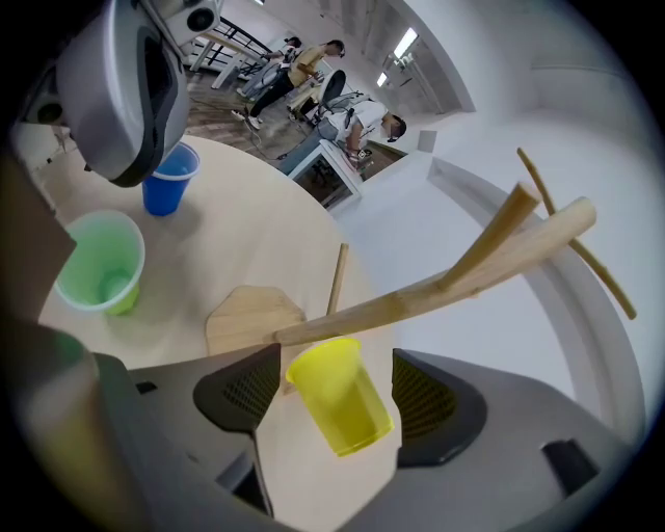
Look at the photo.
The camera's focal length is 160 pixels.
Which is further into the scene, the point at [198, 180] or the mug tree at pixel [415, 296]? Tell me briefly.
Answer: The point at [198, 180] is further away.
Q: distance between the mug tree at pixel [415, 296] and the point at [281, 133] in mm? Tell me briefly.
Answer: My estimate is 3630 mm.
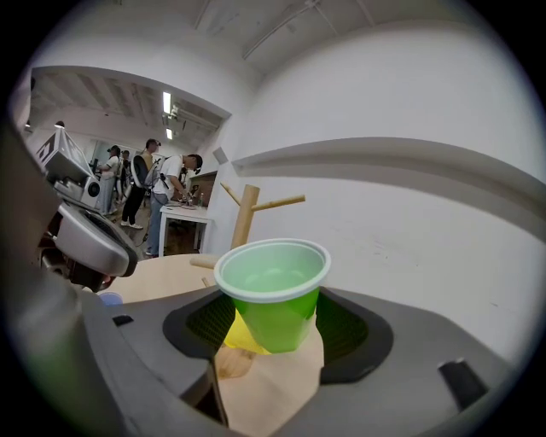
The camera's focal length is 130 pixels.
Which is further into the scene, the point at [185, 132] or the green cup at pixel [271, 286]? Tell me briefly.
Answer: The point at [185, 132] is further away.
Q: distance between the green cup at pixel [271, 286] and the point at [370, 153] in mm? Tell me briefly.
Answer: My estimate is 764 mm.
